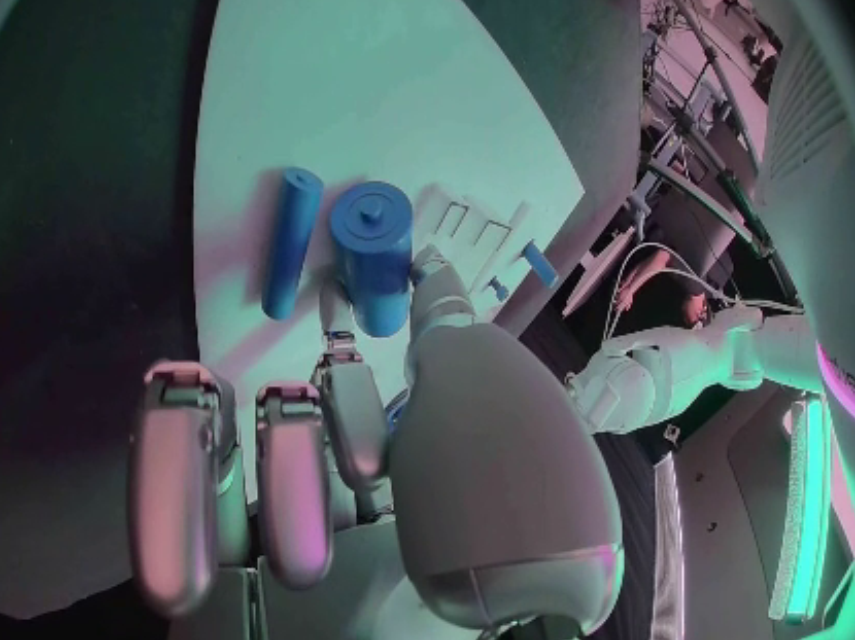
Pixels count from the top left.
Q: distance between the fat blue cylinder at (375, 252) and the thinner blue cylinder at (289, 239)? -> 0.032 meters
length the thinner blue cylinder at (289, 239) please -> 0.051 meters
